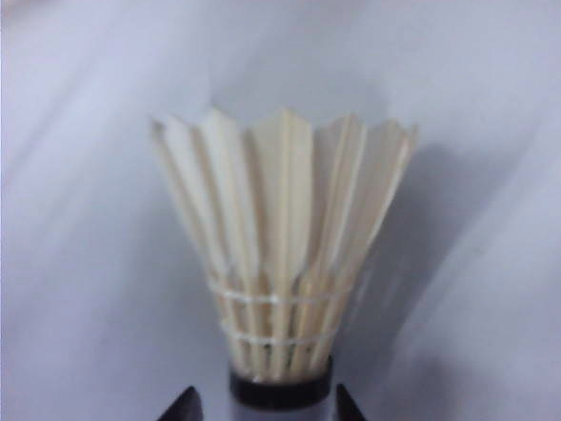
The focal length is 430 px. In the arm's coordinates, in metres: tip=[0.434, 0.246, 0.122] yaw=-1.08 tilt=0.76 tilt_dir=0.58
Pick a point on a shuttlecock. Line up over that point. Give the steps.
Shuttlecock: at (282, 200)
Going straight down, the gripper lands at: (270, 390)
Offset right in the image ≈ 0.004 m
Offset up in the image ≈ 0.040 m
Image right, in the arm's axes = (cos(yaw), sin(yaw)) = (cos(-1.08), sin(-1.08)) = (0.471, -0.882)
Image up, in the arm's axes = (-sin(yaw), cos(yaw)) = (0.882, 0.471)
Move = offset right · image right + offset up · image up = 0.004 · (0.471, -0.882) + 0.040 · (0.882, 0.471) = (0.037, 0.015) m
Goal = tip + move = (0.434, 0.246) + (0.037, 0.015) = (0.471, 0.261) m
Length of the move = √(0.037² + 0.015²) = 0.040 m
Lined up before the move (within 0.02 m)? 0.040 ≥ 0.02, so no
